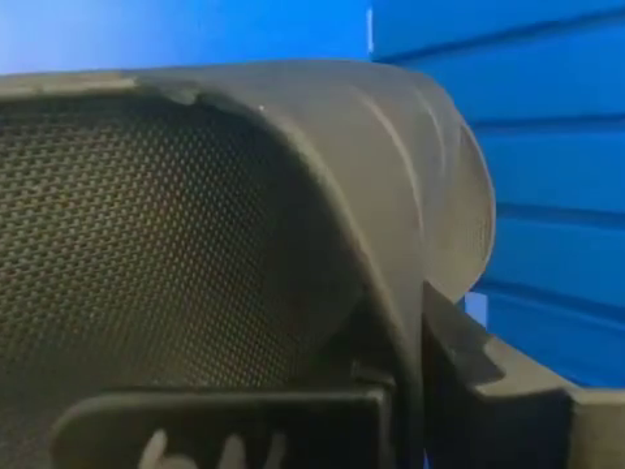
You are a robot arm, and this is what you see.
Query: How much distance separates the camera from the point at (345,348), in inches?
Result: about 2.7 inches
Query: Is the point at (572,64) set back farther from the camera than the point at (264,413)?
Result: yes
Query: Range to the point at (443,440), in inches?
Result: about 2.5 inches
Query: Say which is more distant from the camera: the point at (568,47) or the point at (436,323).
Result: the point at (568,47)
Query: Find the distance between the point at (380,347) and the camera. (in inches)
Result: about 2.8 inches
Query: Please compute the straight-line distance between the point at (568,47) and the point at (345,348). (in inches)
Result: about 5.1 inches
